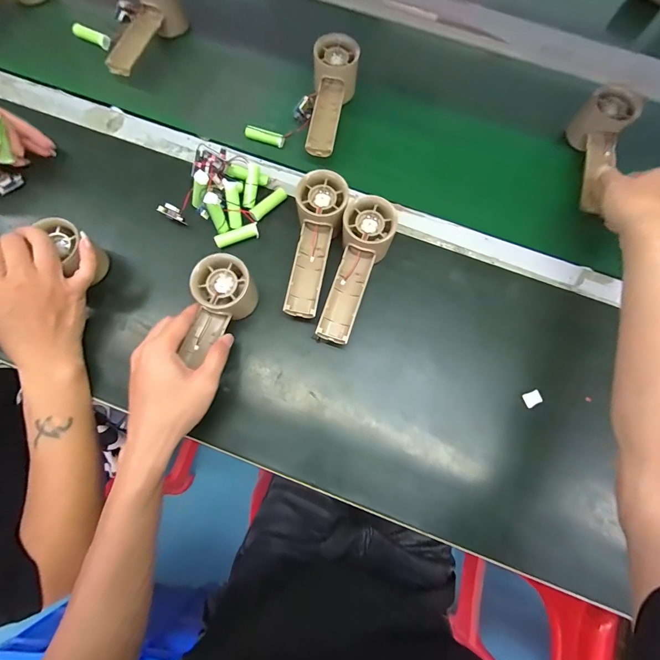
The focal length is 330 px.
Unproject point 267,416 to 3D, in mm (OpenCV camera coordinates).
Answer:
(-66, 91, 351)

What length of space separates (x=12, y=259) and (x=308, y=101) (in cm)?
37.9

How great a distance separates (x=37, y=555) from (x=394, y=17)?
0.819 m

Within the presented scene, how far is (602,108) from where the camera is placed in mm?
416

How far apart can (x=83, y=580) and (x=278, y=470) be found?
0.177m

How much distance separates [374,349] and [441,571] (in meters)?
0.332

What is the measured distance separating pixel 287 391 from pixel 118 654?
0.844ft

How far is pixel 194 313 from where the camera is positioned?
339 mm

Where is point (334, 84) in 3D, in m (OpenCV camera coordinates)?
(0.005, -0.318, 0.433)

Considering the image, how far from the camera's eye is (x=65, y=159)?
42.8 cm

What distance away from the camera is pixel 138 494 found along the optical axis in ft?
0.887

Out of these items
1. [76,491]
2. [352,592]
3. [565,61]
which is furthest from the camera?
[565,61]

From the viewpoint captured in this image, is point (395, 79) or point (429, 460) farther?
point (395, 79)

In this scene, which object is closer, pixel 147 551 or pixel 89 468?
pixel 147 551

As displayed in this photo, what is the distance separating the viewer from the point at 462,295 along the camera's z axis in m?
0.396

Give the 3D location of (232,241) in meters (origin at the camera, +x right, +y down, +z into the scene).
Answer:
(-0.115, -0.105, 0.394)

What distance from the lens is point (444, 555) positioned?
473mm

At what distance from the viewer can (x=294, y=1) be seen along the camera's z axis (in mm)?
514

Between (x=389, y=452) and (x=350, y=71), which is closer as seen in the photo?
(x=389, y=452)

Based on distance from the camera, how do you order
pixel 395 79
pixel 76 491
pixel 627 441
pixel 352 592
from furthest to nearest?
pixel 395 79 → pixel 352 592 → pixel 76 491 → pixel 627 441

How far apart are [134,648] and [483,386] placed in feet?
1.349

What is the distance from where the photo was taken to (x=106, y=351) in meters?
0.371

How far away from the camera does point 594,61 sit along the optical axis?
48.0 cm
